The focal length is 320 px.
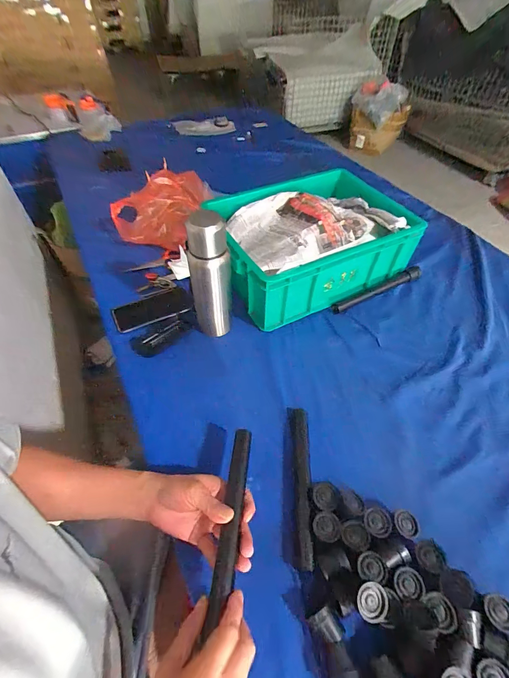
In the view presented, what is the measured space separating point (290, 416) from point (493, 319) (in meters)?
0.485

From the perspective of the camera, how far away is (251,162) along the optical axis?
1.252m

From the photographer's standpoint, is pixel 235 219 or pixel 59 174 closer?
pixel 235 219

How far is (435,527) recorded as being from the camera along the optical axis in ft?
1.430

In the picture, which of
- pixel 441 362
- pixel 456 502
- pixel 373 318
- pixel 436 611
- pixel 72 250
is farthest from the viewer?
pixel 72 250

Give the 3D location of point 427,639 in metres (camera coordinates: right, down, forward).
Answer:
(0.186, 0.324, 0.343)

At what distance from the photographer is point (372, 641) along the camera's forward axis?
0.353 m

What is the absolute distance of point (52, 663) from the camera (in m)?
0.273

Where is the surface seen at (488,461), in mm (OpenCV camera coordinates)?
(356, 187, 486)

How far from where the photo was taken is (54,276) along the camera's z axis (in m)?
1.171

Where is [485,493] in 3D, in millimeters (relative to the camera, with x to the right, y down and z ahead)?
(333, 222, 459)

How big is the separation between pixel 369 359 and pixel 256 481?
12.19 inches

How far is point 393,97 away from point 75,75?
6.919ft

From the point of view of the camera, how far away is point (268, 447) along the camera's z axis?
0.500m

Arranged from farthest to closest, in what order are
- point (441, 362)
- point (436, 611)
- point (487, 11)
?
1. point (487, 11)
2. point (441, 362)
3. point (436, 611)

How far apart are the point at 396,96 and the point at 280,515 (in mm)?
2791

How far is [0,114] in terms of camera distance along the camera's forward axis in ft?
4.100

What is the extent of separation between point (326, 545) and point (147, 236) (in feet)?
2.433

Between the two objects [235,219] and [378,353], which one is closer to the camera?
[378,353]

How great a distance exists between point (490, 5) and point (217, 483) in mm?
2909

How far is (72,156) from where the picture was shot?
3.562 feet

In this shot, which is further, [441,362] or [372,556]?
[441,362]

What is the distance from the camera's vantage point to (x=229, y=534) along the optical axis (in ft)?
1.273
